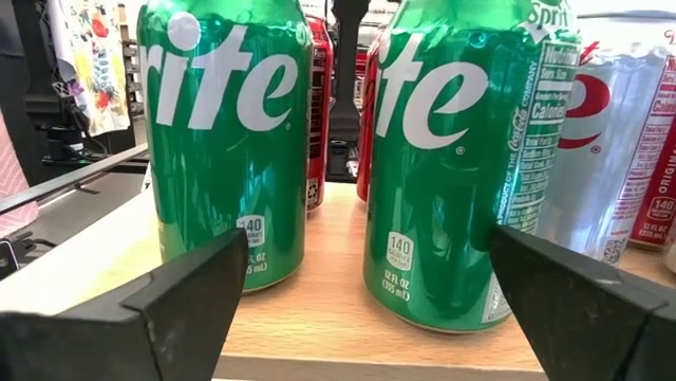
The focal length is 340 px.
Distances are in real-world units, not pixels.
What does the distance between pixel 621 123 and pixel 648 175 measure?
0.108ft

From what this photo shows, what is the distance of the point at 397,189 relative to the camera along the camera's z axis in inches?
4.99

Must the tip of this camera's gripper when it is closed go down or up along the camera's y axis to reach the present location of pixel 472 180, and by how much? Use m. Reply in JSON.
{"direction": "up", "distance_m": 0.021}

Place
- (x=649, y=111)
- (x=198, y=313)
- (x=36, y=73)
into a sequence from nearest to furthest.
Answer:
(x=198, y=313) → (x=649, y=111) → (x=36, y=73)

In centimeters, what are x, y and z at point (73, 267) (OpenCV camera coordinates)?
(-12.4, 3.7, 16.0)

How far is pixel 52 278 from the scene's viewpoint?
0.152 meters

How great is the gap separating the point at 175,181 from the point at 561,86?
0.139m

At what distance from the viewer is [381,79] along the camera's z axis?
123 mm

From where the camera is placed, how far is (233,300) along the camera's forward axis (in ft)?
0.314

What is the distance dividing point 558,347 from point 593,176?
101 millimetres

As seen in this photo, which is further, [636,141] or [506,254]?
[636,141]

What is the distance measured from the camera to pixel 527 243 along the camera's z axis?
8.9cm

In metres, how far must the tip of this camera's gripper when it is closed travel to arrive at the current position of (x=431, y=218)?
0.029

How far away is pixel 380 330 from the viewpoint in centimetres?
14.3

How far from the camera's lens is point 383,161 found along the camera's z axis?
129 millimetres

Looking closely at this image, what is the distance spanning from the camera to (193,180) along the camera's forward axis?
129mm

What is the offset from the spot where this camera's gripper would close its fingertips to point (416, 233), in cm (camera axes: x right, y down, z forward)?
(2.0, -0.2, 1.8)

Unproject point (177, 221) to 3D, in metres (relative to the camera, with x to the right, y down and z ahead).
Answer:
(-0.063, 0.013, 0.136)

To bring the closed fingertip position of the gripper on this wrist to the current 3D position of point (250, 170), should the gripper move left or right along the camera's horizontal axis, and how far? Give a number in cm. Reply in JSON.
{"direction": "left", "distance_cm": 4.3}

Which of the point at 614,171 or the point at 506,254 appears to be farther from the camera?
the point at 614,171

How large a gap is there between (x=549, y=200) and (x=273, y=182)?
0.127 m

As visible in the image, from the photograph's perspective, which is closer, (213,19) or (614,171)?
(213,19)

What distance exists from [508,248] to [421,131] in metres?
0.045

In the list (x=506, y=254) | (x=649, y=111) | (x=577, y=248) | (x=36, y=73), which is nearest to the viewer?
(x=506, y=254)

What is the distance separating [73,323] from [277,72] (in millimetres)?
99

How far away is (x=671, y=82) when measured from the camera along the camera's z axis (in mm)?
135

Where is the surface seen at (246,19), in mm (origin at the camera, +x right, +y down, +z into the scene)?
(-30, -56, 113)
